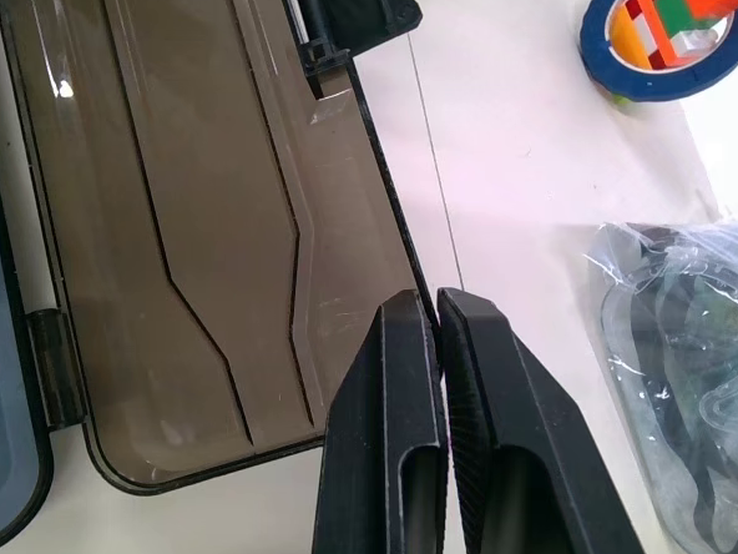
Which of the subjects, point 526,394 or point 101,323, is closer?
point 526,394

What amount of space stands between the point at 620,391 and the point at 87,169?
27.3cm

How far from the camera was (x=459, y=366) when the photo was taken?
0.07 metres

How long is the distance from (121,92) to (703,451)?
31.2 cm

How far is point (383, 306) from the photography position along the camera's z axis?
0.09 m

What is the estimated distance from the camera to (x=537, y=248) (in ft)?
0.95

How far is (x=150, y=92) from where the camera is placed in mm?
143

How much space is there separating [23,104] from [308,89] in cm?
8.2

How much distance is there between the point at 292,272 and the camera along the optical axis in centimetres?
13.6

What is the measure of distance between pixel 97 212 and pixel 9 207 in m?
0.02

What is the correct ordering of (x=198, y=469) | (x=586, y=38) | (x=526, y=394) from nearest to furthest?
1. (x=526, y=394)
2. (x=198, y=469)
3. (x=586, y=38)

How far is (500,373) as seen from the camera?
6.8cm

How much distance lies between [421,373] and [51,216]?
0.396ft

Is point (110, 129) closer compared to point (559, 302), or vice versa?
point (110, 129)

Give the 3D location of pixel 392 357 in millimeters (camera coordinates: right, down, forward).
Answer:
(3, 12, 72)

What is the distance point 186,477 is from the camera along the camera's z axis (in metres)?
0.13

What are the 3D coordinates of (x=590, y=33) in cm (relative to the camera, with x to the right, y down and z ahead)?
(16.3, -18.0, 36.4)

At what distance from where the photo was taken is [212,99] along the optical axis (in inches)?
5.59

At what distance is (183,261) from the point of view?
0.445 feet

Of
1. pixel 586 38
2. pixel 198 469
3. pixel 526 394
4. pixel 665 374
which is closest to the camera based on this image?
pixel 526 394

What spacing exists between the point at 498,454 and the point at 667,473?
26.2 centimetres

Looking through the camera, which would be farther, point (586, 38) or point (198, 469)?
point (586, 38)

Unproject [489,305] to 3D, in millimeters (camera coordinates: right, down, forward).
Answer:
(20, 5, 84)
